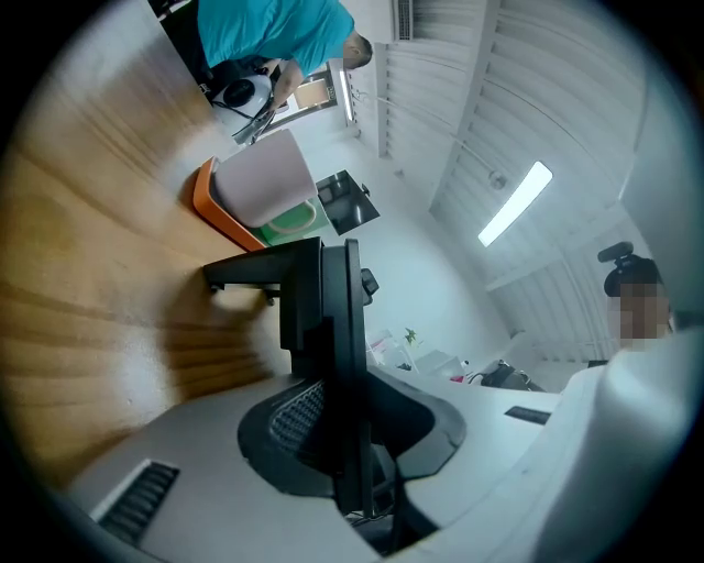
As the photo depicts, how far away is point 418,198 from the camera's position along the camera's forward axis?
2.88 m

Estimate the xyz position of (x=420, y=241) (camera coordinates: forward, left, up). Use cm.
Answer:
(261.5, -112.7, 61.7)

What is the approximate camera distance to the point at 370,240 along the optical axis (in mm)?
2669

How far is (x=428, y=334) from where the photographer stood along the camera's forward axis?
221.0 cm

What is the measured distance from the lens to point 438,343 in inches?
85.10

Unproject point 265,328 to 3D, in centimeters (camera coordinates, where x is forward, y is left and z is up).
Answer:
(16.0, 9.2, -5.3)

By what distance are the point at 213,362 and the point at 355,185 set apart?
9.695 feet

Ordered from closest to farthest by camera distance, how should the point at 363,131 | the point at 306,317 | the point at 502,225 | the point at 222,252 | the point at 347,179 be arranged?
the point at 306,317 < the point at 222,252 < the point at 502,225 < the point at 347,179 < the point at 363,131

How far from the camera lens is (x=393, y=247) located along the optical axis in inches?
102.69

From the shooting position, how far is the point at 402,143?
2.56m

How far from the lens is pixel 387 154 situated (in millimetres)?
3164

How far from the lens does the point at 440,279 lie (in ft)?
7.92

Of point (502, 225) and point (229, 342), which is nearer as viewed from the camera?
point (229, 342)

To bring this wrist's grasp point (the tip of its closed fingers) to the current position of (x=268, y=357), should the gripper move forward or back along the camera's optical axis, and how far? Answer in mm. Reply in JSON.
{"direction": "forward", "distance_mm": 30}

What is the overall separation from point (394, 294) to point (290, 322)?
2423 mm

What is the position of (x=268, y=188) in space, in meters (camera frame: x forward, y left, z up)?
(0.138, 0.080, 0.086)

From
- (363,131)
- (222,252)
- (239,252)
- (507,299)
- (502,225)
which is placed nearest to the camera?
(222,252)

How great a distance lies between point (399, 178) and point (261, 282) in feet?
12.24

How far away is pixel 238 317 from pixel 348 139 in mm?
4940

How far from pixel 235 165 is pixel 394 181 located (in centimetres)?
355.2

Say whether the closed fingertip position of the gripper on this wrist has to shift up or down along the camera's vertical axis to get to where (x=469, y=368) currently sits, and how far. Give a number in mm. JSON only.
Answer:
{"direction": "down", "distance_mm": 1310}

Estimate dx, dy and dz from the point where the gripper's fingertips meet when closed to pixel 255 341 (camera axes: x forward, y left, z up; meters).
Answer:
(0.023, 0.096, -0.004)

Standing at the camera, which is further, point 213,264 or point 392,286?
point 392,286

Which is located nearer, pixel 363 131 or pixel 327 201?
pixel 327 201

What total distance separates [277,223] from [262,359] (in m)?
0.16

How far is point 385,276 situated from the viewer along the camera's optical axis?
2492 mm

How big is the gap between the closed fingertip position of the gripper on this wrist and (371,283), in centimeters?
191.4
